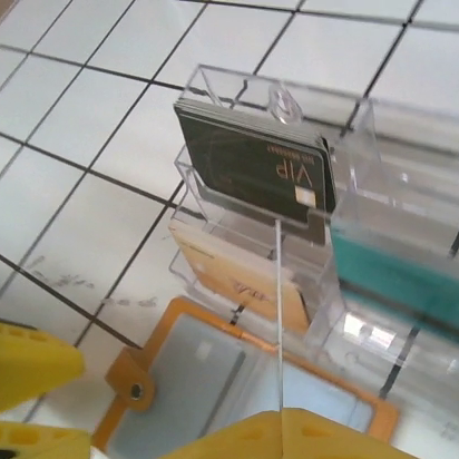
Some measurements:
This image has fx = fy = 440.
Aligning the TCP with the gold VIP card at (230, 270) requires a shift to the left.
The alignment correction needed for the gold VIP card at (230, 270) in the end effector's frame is 1.0 inches left and 1.3 inches down.
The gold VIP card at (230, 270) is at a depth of 9.3 inches.
